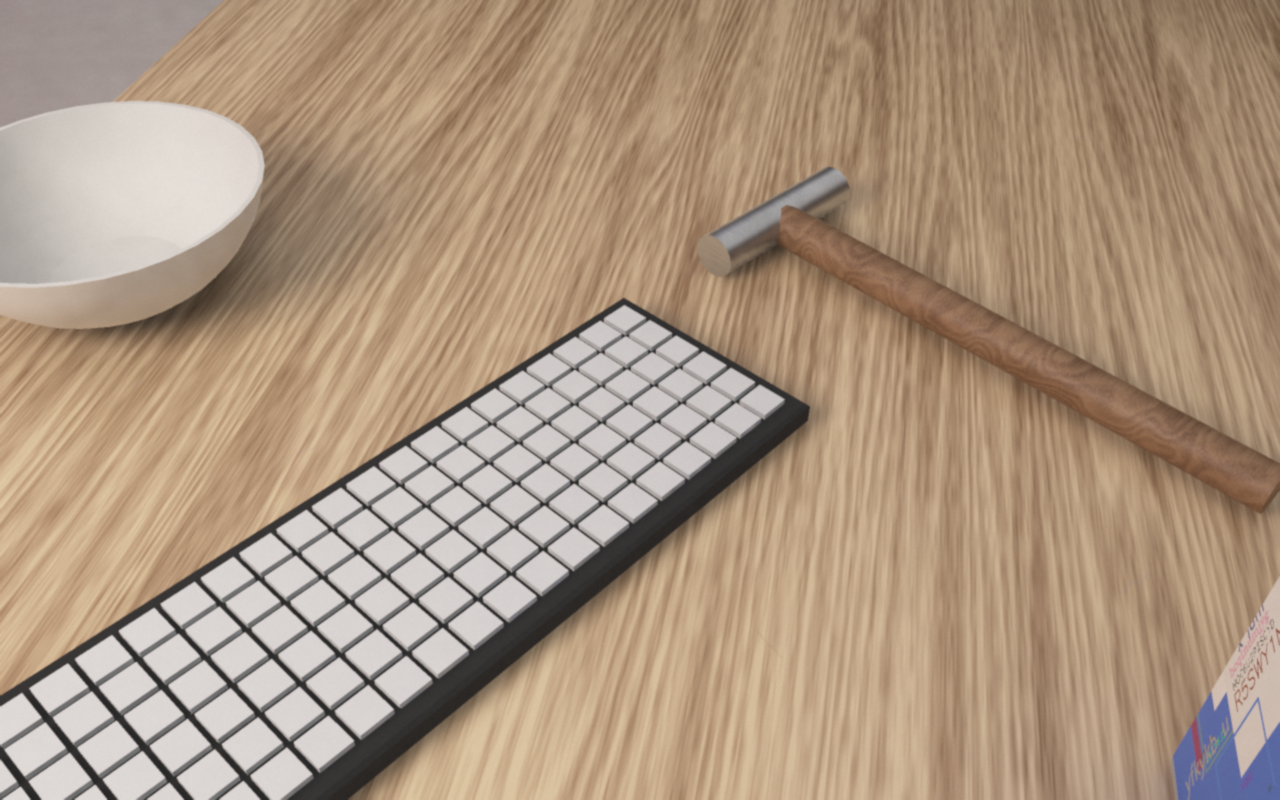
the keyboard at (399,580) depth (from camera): 504 mm
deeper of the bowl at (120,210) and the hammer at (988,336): the bowl
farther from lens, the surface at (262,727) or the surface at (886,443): the surface at (886,443)
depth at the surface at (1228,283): 698 mm
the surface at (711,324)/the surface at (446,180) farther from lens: the surface at (446,180)
